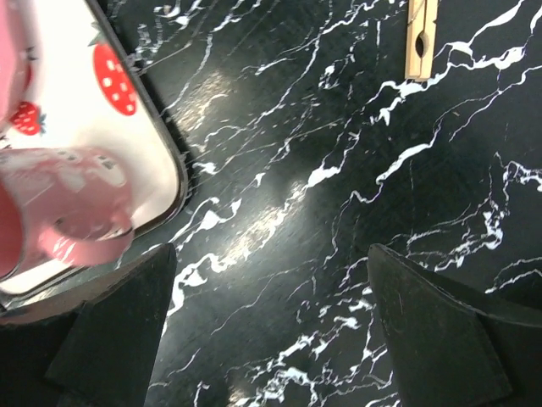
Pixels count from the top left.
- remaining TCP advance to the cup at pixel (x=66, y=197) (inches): 2.8
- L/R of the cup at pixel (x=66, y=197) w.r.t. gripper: left
